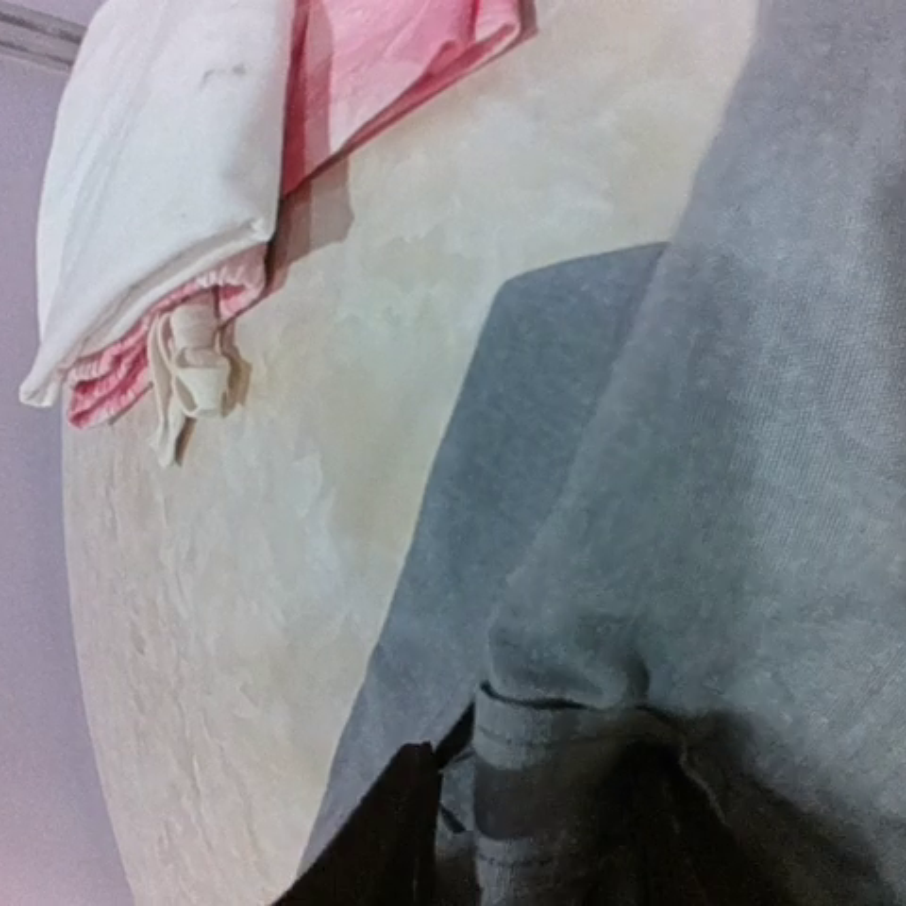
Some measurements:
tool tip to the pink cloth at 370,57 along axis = 0.13 meters
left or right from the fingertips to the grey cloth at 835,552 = right
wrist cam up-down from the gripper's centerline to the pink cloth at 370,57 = 0.12 meters up
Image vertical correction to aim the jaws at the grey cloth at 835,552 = up
